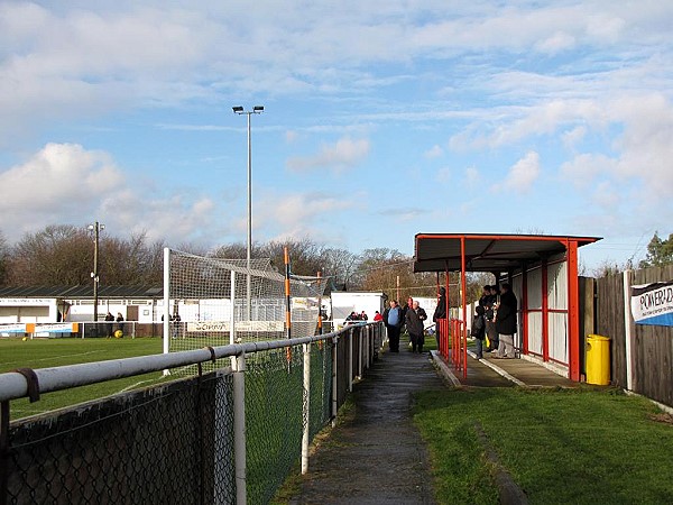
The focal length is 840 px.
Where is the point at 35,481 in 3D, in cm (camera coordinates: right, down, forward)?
(-73, 56, 205)

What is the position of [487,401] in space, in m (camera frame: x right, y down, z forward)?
(2.15, 2.12, 12.00)

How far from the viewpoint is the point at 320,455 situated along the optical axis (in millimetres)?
8625

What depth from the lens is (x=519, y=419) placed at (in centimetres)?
1004

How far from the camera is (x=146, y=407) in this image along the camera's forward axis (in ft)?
9.53

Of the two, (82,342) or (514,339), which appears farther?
(82,342)

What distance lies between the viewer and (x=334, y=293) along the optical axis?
48.0 m

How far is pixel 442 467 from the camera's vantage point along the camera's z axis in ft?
25.5

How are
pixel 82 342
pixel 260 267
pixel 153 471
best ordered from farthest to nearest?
pixel 82 342 → pixel 260 267 → pixel 153 471

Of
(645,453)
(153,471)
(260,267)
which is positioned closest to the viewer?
(153,471)

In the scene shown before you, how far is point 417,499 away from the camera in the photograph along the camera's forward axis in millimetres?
6707

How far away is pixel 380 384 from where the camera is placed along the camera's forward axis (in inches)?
641

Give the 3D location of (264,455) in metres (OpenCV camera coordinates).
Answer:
(-0.49, 1.37, 5.70)

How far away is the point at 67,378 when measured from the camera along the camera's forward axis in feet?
7.33

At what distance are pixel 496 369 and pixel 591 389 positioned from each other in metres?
4.30

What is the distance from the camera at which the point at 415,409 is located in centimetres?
1197

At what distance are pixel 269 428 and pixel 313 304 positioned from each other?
1889 centimetres

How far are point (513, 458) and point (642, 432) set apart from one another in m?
2.19

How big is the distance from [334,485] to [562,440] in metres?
2.57

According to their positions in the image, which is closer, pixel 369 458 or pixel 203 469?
pixel 203 469

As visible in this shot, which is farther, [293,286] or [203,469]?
[293,286]

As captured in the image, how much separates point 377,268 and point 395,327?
50841 millimetres

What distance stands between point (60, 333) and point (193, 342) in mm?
38472
